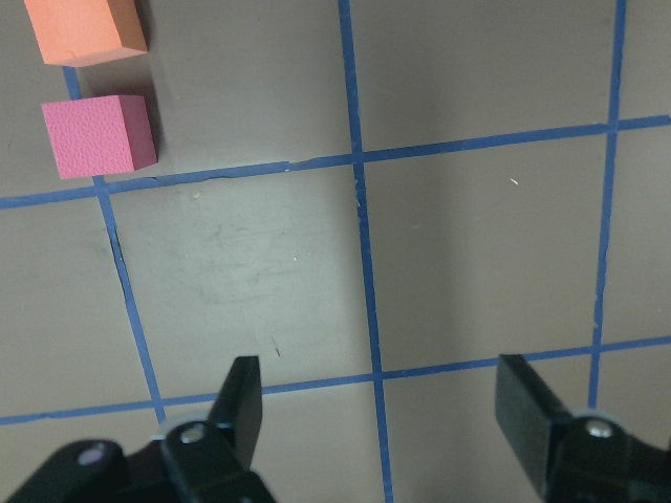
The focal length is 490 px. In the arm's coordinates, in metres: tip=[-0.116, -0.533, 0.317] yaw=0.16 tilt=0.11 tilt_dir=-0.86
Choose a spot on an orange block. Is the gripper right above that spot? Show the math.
Orange block: pixel (78, 31)
Spot straight below the gripper: (343, 190)
Error right in the image ≈ -0.195 m
Error up in the image ≈ 0.136 m
Image right, in the arm's axes = (cos(yaw), sin(yaw)) = (cos(0.16), sin(0.16)) = (0.987, 0.159)
Image up, in the arm's axes = (-sin(yaw), cos(yaw)) = (-0.159, 0.987)
Move = error right · image right + error up · image up = -0.195 · (0.987, 0.159) + 0.136 · (-0.159, 0.987) = (-0.214, 0.103) m
New position = tip + move = (-0.116, -0.533) + (-0.214, 0.103) = (-0.330, -0.430) m
Distance to move = √((-0.214)² + 0.103²) = 0.237 m
Lined up (within 0.02 m)? 0.237 ≥ 0.02, so no
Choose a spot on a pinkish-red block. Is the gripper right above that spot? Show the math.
Pinkish-red block: pixel (99, 135)
Spot straight below the gripper: (343, 190)
Error right in the image ≈ -0.192 m
Error up in the image ≈ 0.060 m
Image right, in the arm's axes = (cos(yaw), sin(yaw)) = (cos(0.16), sin(0.16)) = (0.987, 0.159)
Image up, in the arm's axes = (-sin(yaw), cos(yaw)) = (-0.159, 0.987)
Move = error right · image right + error up · image up = -0.192 · (0.987, 0.159) + 0.060 · (-0.159, 0.987) = (-0.199, 0.029) m
New position = tip + move = (-0.116, -0.533) + (-0.199, 0.029) = (-0.315, -0.504) m
Distance to move = √((-0.199)² + 0.029²) = 0.201 m
Lined up (within 0.02 m)? 0.201 ≥ 0.02, so no
